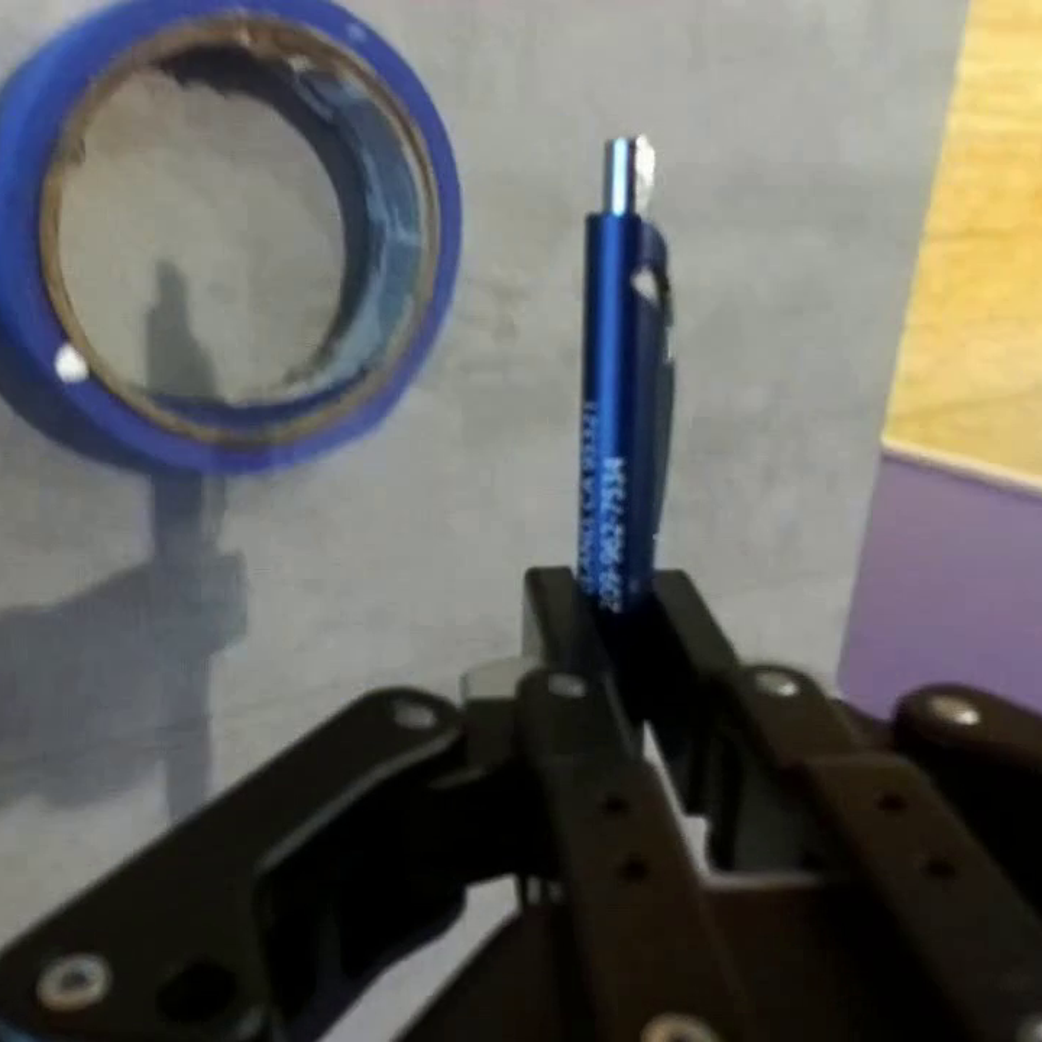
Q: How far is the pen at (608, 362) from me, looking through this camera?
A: 14.7 centimeters
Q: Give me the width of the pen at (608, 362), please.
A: 1.3 centimeters
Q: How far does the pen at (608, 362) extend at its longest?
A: 6.6 centimeters
